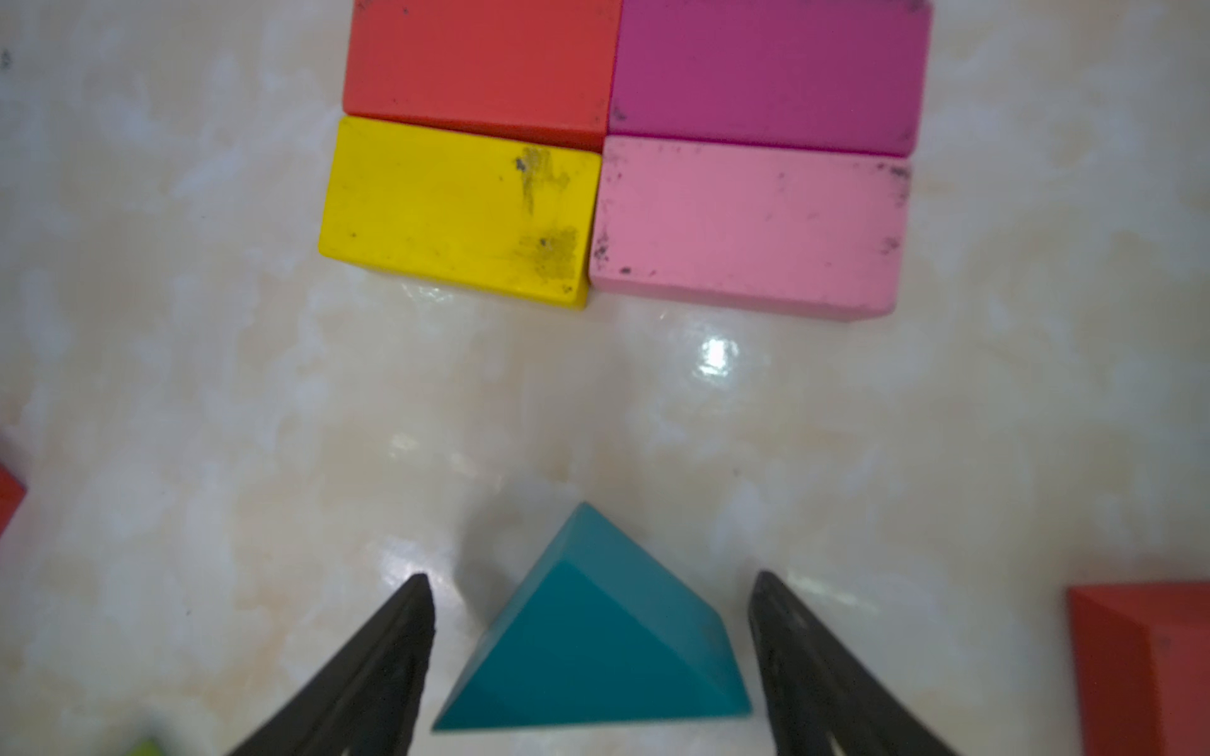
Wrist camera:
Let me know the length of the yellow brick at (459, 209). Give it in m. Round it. 0.06
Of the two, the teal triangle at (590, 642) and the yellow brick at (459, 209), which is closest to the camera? teal triangle
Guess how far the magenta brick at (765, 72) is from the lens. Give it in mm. 85
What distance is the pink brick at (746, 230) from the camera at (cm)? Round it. 9
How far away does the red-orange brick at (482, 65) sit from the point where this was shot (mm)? 92
